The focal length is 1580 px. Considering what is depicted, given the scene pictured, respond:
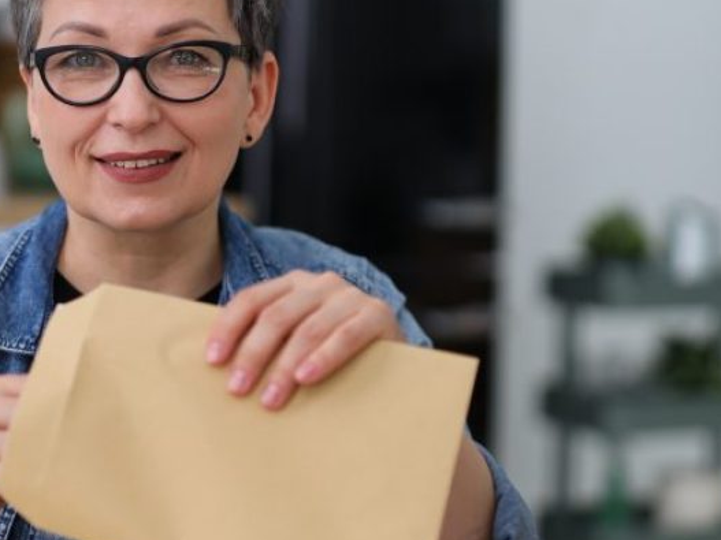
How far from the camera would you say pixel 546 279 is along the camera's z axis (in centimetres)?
399

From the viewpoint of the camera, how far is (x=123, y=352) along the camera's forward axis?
0.89m

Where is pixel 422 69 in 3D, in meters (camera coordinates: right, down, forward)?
(0.13, -0.43, 3.37)

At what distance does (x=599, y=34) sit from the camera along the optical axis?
4263 mm

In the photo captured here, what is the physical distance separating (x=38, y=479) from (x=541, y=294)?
341 cm

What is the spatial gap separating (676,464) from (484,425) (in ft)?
2.46

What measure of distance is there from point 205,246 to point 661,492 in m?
2.83

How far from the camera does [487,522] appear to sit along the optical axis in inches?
45.8

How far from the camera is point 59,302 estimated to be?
128 cm

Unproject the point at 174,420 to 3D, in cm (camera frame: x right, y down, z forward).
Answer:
(-10, 8, 89)

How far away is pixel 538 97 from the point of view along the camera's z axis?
4.17m

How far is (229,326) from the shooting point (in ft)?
2.94

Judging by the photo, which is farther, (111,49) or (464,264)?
(464,264)

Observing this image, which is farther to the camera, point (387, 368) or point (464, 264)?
point (464, 264)

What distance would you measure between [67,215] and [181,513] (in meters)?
0.50

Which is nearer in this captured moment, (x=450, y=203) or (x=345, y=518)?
(x=345, y=518)

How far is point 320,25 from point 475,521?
7.06 feet

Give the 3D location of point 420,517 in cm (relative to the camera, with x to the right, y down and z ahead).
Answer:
(3, 13, 87)

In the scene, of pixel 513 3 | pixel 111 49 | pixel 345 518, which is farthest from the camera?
pixel 513 3

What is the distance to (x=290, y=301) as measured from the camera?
3.04 ft

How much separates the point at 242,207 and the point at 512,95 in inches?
48.5

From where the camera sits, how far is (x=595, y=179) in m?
4.31

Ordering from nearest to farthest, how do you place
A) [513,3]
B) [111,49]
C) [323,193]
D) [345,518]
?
[345,518] < [111,49] < [323,193] < [513,3]
